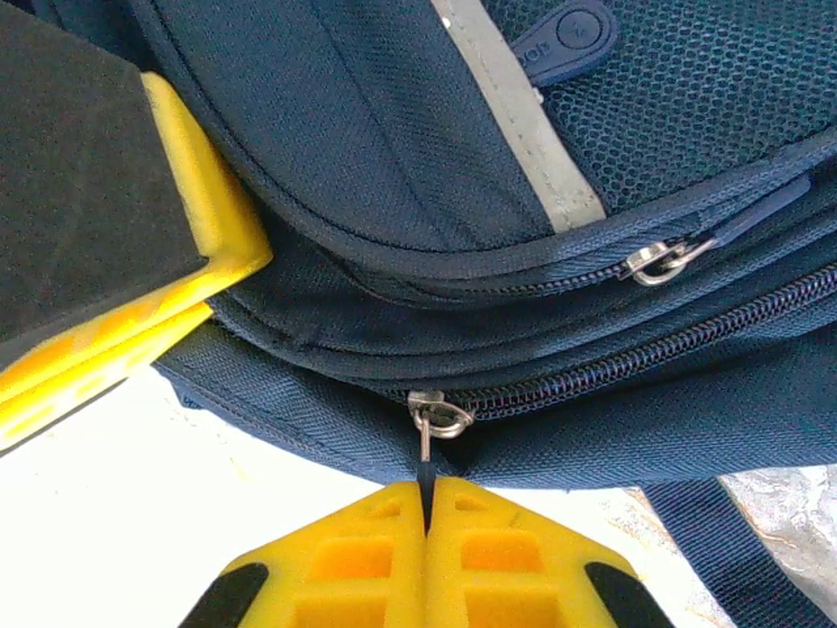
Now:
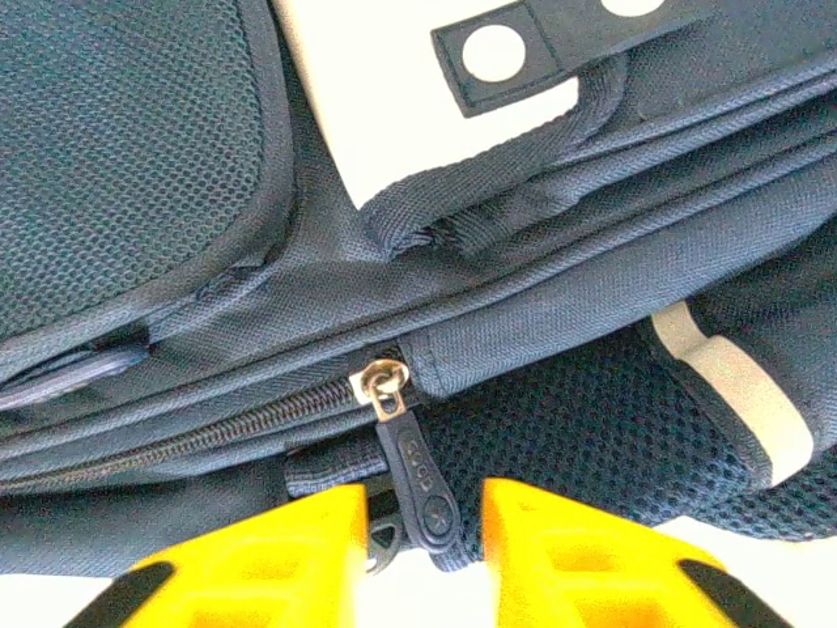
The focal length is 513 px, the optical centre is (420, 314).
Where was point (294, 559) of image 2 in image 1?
on the gripper
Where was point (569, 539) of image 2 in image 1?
on the gripper
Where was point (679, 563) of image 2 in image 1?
on the gripper
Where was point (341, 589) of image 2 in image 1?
on the gripper
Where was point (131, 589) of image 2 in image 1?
on the gripper
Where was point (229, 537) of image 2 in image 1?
on the gripper
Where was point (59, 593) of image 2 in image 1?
[228, 508]
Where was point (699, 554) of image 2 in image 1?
on the gripper
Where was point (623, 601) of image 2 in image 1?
on the gripper
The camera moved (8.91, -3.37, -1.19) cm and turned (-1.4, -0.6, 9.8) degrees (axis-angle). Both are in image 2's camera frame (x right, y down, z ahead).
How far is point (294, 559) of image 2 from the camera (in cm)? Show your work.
Match in image 1: it moves with the camera, so can't triangulate
Depth by eye ≈ 7.2 cm
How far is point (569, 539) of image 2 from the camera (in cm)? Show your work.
Match in image 1: it moves with the camera, so can't triangulate
Depth by eye ≈ 7.2 cm
